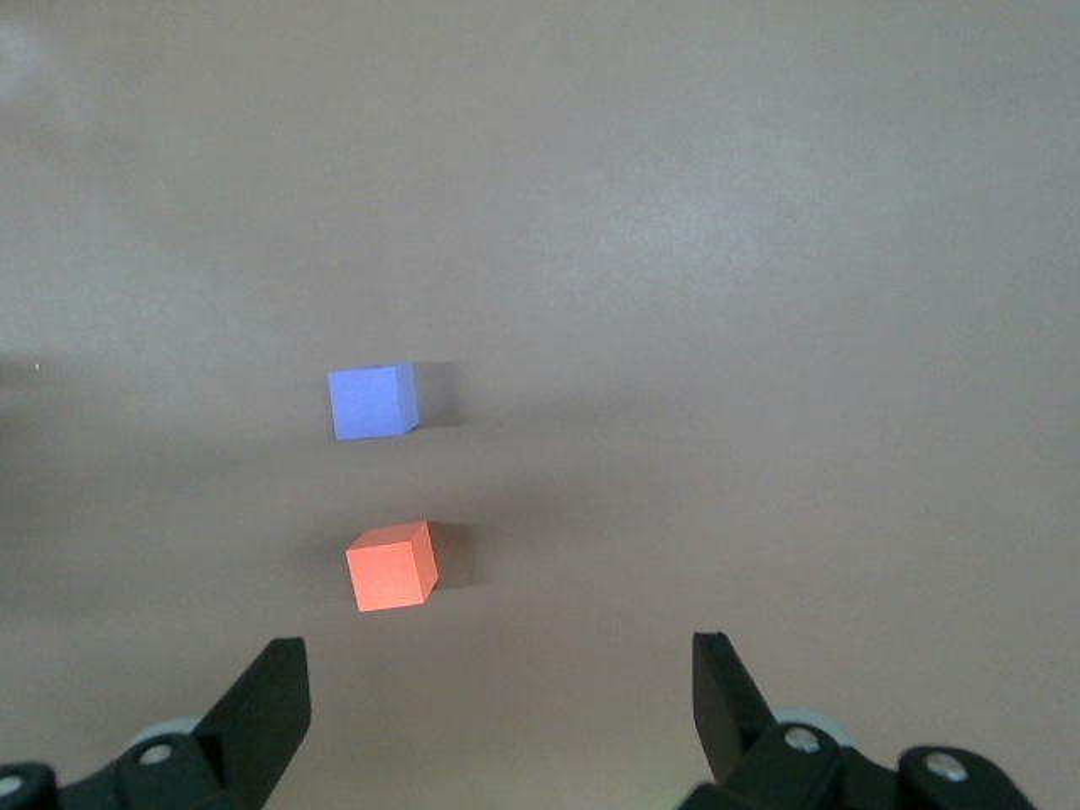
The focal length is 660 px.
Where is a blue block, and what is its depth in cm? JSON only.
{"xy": [373, 400], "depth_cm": 56.5}
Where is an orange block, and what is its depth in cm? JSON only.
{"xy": [392, 557], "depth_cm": 58.6}
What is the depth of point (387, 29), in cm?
57.6
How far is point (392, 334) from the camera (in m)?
0.617
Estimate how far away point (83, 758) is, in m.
0.710
